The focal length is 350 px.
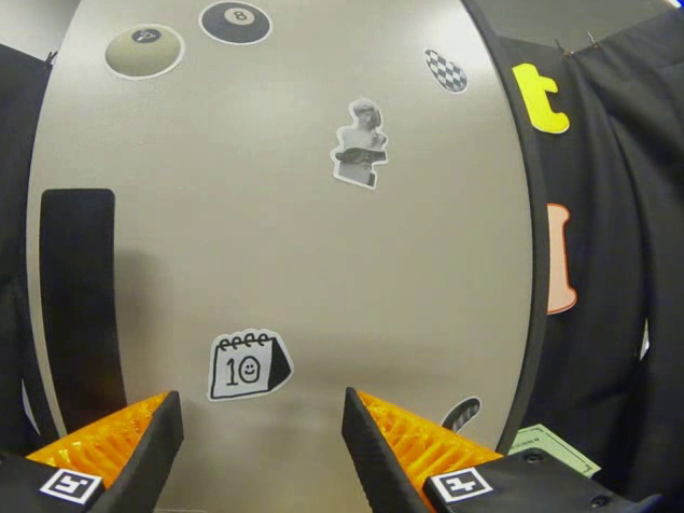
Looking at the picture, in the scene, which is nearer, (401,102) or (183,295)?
(183,295)

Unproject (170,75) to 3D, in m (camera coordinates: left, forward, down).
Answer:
(0.084, 0.141, -0.109)

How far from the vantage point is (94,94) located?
0.12m

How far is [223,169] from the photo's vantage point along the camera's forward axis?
0.15 m

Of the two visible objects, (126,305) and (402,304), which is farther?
(402,304)

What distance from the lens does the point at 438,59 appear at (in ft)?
0.75

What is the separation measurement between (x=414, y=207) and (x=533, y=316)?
0.16m

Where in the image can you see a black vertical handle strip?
[79,289]

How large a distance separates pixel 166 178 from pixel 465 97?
0.758 feet

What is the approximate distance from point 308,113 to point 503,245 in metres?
0.17

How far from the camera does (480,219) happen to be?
233 millimetres

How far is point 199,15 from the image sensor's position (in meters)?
0.15

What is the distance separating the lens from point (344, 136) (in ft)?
0.61

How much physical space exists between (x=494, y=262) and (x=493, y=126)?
0.12 meters

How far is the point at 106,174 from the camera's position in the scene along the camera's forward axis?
0.13 metres

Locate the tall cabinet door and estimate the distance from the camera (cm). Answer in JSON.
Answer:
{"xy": [281, 213], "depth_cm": 16.8}

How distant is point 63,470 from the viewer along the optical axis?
0.05 m

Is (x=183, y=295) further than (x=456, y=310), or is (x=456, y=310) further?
(x=456, y=310)

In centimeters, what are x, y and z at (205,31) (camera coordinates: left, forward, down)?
(7.0, 14.9, -15.0)
